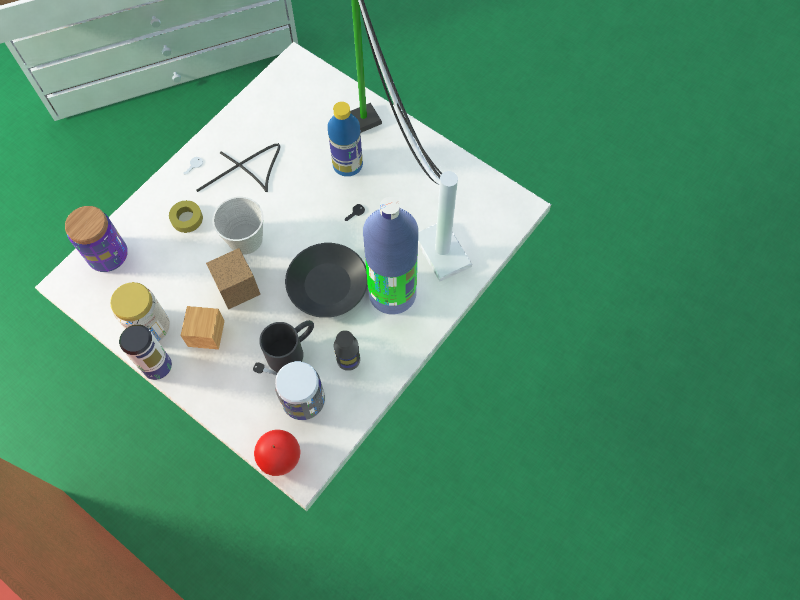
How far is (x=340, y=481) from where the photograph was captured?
2107mm

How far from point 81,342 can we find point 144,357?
102.6 centimetres

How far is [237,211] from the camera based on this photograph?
1535 millimetres

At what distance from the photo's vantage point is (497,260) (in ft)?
5.052

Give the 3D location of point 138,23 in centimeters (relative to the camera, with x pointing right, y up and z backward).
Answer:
(-74.1, 78.3, -233.9)

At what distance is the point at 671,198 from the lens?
2.444 metres

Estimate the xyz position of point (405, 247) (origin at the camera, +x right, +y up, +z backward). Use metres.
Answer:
(0.009, 0.082, -1.282)

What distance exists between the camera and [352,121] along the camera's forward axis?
4.899ft

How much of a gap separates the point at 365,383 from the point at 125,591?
22.44 inches

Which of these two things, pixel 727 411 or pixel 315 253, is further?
pixel 727 411

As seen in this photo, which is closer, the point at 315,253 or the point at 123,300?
the point at 123,300

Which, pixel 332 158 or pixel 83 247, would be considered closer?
pixel 83 247

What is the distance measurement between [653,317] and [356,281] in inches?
43.49

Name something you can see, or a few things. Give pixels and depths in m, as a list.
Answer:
- jar (299, 390): 1.332 m

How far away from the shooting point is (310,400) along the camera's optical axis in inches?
52.85

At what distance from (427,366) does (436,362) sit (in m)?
0.027

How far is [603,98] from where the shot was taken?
2593 mm

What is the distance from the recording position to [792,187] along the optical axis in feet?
8.062
